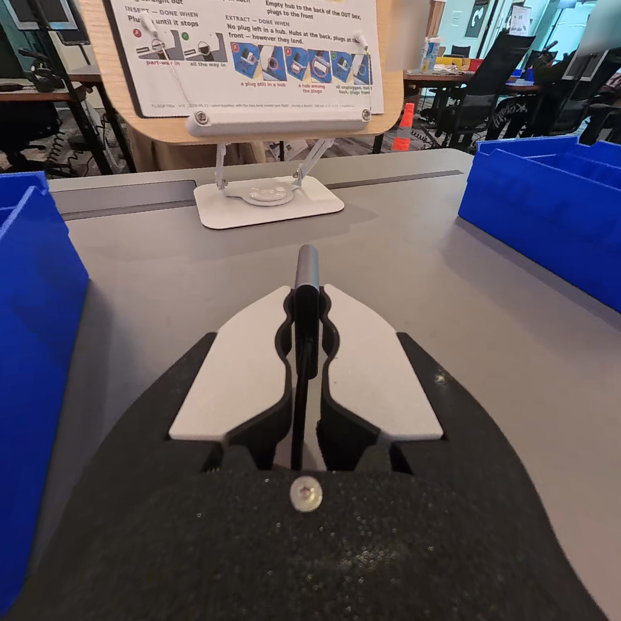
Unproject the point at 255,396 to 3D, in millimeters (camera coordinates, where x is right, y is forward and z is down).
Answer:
(-15, 72, 23)

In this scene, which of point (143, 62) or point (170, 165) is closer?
point (143, 62)

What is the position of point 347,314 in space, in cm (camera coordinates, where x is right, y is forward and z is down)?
(1.4, 10.4, 0.1)

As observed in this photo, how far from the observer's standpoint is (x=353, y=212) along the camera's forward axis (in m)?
0.430

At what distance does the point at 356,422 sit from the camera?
66 mm

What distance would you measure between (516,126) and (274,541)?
430.8cm

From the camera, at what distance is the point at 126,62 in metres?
0.245

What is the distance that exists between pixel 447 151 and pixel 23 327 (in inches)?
34.75

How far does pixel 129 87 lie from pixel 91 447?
0.310 metres

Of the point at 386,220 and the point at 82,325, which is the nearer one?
the point at 82,325

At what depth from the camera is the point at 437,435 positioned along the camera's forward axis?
6.3cm

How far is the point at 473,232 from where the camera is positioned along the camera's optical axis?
0.396m

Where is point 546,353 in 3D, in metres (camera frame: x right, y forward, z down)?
(0.212, 0.240, 0.038)

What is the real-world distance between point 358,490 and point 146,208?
0.487 metres

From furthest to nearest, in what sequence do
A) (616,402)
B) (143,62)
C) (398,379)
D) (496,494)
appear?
(143,62), (616,402), (398,379), (496,494)

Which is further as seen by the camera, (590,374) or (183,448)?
(590,374)

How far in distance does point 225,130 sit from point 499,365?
34.7 centimetres

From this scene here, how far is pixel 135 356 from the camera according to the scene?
221 millimetres

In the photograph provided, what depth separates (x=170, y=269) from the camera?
0.304m

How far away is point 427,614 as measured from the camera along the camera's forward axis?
37mm

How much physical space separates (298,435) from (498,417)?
0.166m

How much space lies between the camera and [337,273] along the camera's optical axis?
312mm

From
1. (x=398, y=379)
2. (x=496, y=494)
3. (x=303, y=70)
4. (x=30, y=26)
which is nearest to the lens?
(x=496, y=494)
